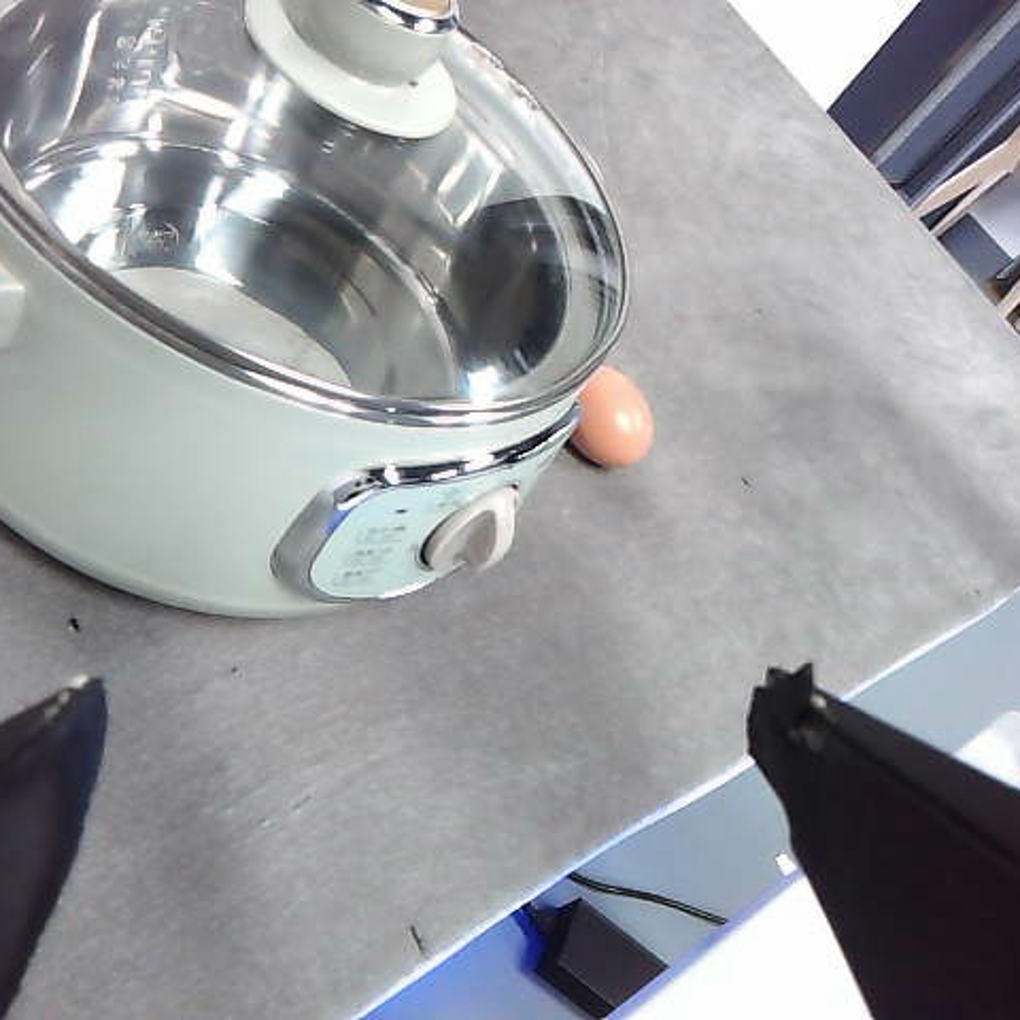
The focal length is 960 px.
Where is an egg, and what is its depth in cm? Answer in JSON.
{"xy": [610, 417], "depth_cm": 50.2}
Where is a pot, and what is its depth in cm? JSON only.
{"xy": [166, 426], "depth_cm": 26.2}
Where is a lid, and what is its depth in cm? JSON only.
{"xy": [294, 192], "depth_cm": 40.4}
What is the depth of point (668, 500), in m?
0.53
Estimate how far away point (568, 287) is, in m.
0.37
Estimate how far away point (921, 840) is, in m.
0.10
